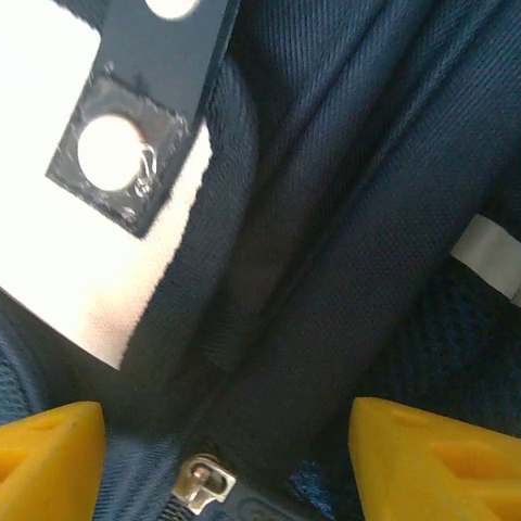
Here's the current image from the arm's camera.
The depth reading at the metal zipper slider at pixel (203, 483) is 9.3 centimetres.
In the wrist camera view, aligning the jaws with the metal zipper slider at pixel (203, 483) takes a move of 0.5 centimetres to the left and 1.2 centimetres down.
